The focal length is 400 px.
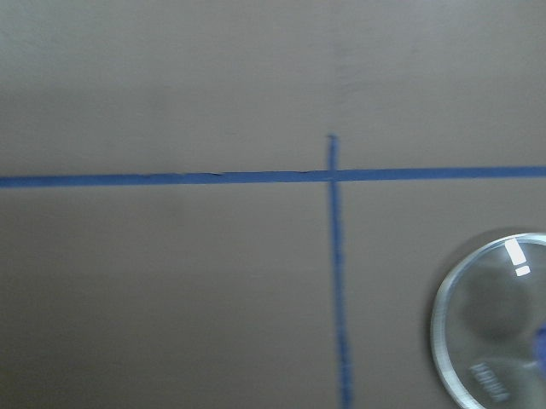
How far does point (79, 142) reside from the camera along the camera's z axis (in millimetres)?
351

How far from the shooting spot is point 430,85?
0.352 metres

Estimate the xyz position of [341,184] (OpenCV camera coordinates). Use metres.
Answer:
(0.060, -0.020, 0.349)

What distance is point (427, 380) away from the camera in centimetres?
34.1

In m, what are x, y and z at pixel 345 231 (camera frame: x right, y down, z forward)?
(0.063, 0.021, 0.348)

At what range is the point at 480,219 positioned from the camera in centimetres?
34.7

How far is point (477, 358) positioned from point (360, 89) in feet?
0.836

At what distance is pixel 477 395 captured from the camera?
0.340m

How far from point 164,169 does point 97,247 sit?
0.090m

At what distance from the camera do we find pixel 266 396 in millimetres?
342

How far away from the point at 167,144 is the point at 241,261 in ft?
0.401

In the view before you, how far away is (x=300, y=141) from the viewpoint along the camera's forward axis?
0.351m

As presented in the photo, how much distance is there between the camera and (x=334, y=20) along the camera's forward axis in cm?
35.4

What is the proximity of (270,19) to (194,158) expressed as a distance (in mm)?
141

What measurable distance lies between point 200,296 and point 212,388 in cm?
8.0

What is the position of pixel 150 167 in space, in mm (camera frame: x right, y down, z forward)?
(-108, -35, 350)

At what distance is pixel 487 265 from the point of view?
34.5 cm

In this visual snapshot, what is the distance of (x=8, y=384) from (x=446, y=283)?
1.285 feet
